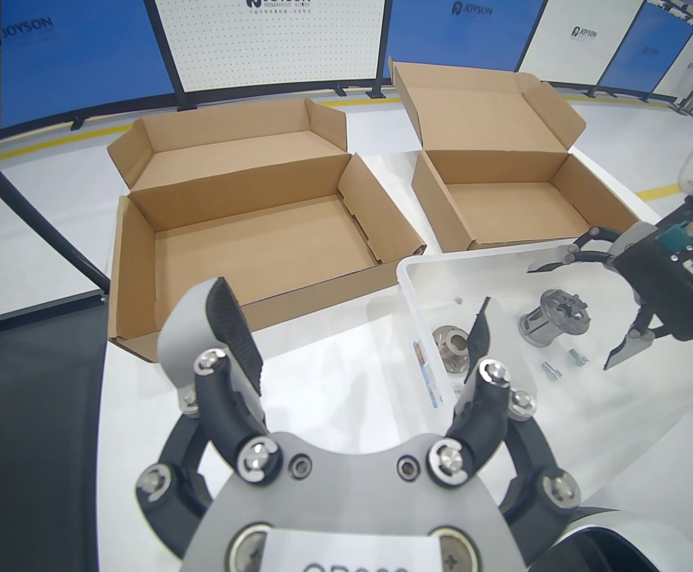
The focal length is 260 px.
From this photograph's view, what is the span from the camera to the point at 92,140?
1.413m

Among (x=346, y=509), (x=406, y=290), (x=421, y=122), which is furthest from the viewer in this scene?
(x=421, y=122)

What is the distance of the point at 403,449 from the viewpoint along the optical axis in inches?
2.47

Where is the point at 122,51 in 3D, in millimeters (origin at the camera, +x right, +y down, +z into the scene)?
(-1219, -1313, 1285)

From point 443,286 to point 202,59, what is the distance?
6.651 ft

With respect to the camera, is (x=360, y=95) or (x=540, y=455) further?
(x=360, y=95)

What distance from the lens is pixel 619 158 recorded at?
181.6 cm

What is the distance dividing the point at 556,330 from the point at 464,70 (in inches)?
21.17

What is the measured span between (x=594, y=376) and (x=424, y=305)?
0.742ft

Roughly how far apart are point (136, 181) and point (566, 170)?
749mm

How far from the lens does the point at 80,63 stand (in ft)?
4.086

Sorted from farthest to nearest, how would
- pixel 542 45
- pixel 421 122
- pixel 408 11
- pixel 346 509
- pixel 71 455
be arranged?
pixel 542 45 > pixel 408 11 > pixel 421 122 > pixel 71 455 > pixel 346 509

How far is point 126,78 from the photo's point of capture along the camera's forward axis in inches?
54.80

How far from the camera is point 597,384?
29.5 cm

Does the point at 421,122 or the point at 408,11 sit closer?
the point at 421,122

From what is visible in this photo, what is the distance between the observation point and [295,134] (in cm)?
50.9

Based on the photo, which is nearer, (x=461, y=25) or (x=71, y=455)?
(x=71, y=455)

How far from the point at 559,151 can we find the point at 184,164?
0.676 metres

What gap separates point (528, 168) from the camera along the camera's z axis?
0.487 m

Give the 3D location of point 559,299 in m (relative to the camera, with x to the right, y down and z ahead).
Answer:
(0.251, 0.014, 0.290)

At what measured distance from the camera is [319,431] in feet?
0.851

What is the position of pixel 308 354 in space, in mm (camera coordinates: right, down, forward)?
(-39, 77, 301)

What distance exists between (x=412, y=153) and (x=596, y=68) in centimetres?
351.6
